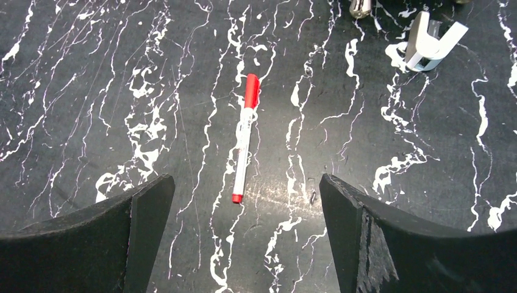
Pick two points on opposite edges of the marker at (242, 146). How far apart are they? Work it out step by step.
Real size ~ 14.1 cm
Edge pixels: (234, 203), (254, 75)
Size in pixels = sqrt((254 - 234)**2 + (203 - 75)**2) = 130 px
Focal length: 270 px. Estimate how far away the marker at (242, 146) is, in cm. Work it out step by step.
Distance from the camera = focal length * real size / size in pixels = 270 * 14.1 / 130 = 29.3 cm
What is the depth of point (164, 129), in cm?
29.4
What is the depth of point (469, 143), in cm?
26.9
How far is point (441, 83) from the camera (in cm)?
29.0
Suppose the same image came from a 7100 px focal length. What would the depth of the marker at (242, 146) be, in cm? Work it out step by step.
Distance from the camera = focal length * real size / size in pixels = 7100 * 14.1 / 130 = 770.1 cm
